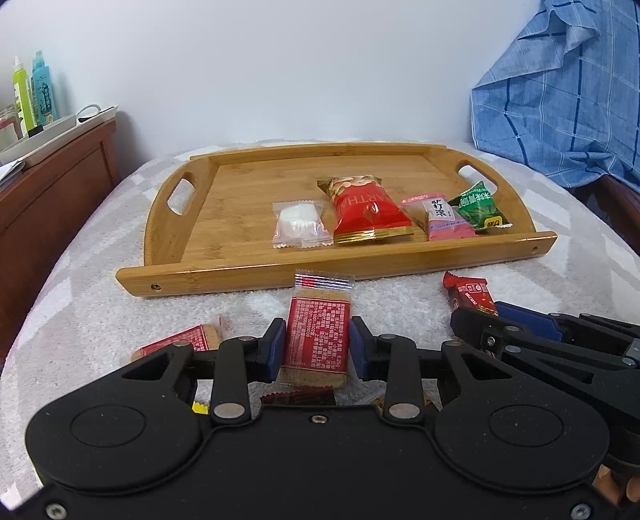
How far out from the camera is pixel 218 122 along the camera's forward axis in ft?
1.844

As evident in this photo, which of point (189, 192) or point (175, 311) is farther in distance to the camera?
point (189, 192)

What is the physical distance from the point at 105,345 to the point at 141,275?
64 millimetres

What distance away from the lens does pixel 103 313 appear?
0.199 m

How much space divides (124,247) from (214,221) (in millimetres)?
109

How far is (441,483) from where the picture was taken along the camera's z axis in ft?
0.126

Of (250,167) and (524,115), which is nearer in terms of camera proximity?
(250,167)

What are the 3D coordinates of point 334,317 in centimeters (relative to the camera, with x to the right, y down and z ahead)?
(0.8, 3.4, 15.5)

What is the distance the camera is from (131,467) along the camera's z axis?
0.036 meters

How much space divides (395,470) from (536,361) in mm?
77

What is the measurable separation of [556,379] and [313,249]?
0.595 ft

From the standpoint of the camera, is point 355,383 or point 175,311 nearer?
point 355,383

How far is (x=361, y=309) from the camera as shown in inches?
7.86

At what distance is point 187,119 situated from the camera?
0.545 metres

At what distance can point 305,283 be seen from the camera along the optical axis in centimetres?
18.1

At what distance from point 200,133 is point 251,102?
12.8 cm

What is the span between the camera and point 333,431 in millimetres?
55

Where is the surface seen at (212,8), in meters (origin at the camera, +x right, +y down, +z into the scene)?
(-0.207, -0.477, 0.409)

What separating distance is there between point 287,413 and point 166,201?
0.820ft

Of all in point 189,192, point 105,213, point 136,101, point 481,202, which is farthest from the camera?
point 136,101

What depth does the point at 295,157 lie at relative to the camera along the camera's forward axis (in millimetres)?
401

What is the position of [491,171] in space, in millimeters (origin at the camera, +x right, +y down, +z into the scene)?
(204, -95, 302)

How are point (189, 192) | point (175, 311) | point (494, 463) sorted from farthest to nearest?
point (189, 192) > point (175, 311) > point (494, 463)
